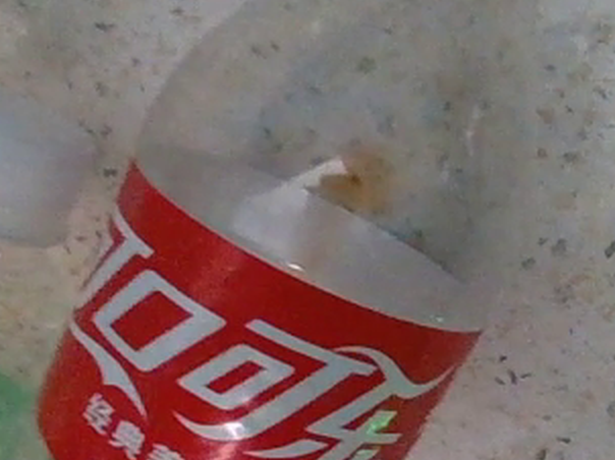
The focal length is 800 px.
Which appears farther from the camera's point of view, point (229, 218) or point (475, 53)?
point (475, 53)

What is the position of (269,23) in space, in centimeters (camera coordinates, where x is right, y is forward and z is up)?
(-0.7, 15.7, 4.0)

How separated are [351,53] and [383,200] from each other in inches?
1.22

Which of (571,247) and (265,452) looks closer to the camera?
(265,452)

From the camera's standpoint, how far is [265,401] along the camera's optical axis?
0.341 ft

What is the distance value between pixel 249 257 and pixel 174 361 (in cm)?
1.8

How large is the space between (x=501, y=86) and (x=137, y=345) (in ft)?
0.28

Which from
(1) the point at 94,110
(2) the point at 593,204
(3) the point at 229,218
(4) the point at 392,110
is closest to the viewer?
(3) the point at 229,218

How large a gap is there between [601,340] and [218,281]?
0.09m

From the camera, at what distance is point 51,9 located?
169 millimetres

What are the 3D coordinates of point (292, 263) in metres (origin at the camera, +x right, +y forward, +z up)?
(-0.002, 0.102, -0.004)

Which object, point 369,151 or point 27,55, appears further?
point 27,55

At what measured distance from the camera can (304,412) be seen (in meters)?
0.10

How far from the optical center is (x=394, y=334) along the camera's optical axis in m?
0.10

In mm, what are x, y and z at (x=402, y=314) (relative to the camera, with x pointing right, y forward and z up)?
(12, 106, -11)

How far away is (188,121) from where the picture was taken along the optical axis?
0.391ft

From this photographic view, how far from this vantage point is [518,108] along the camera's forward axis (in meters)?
0.15

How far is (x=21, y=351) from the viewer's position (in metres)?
0.16

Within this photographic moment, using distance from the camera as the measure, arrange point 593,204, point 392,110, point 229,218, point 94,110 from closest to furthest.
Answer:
point 229,218
point 392,110
point 593,204
point 94,110

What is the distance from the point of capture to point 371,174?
0.12m

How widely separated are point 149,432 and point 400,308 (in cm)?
3.8

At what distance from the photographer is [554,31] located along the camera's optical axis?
0.15 m

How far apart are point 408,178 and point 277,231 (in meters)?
0.03
